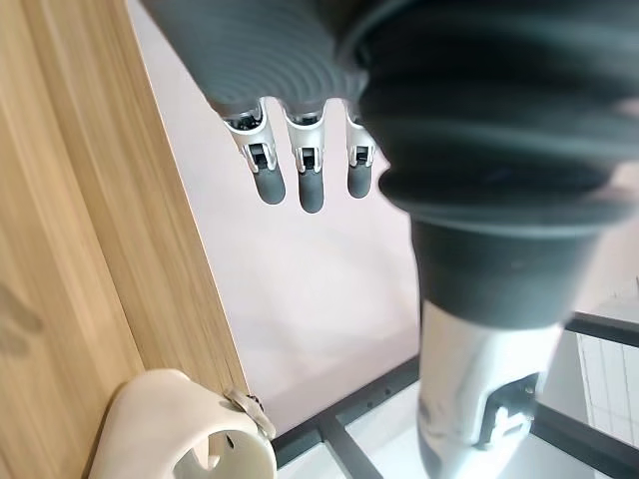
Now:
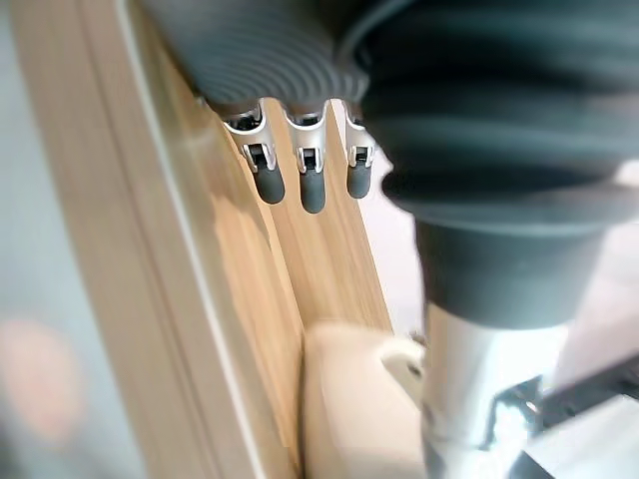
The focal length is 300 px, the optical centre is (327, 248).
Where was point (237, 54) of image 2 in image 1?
on the gripper
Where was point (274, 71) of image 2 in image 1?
on the gripper
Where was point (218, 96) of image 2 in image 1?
on the gripper
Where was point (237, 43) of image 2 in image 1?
on the gripper
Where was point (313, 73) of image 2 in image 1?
on the gripper
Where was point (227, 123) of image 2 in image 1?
on the gripper
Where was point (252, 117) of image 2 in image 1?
on the gripper
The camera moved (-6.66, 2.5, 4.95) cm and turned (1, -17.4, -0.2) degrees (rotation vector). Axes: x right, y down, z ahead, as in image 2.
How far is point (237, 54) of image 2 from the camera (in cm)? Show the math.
Match in image 1: it moves with the camera, so can't triangulate
Estimated depth ≈ 6.7 cm
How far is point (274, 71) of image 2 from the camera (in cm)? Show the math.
Match in image 1: it moves with the camera, so can't triangulate
Estimated depth ≈ 7.0 cm
